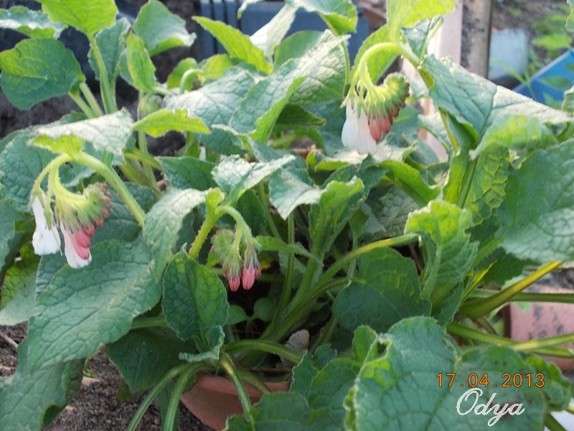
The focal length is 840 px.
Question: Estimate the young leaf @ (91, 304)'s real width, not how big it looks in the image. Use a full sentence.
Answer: The young leaf @ (91, 304) is approximately 4.9 cm in width.

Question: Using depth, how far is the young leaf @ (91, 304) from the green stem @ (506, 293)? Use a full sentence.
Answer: The green stem @ (506, 293) lies at a distance from the young leaf @ (91, 304) of about 26.2 cm.

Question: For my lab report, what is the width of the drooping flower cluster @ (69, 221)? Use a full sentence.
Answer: The true width of the drooping flower cluster @ (69, 221) is 4.7 cm.

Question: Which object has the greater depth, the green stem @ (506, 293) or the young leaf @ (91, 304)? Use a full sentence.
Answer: From the camera's viewpoint, the farther of the green stem @ (506, 293) and the young leaf @ (91, 304) is the green stem.

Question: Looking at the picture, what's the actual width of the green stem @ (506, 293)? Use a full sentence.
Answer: The green stem @ (506, 293) measures 0.8 cm across.

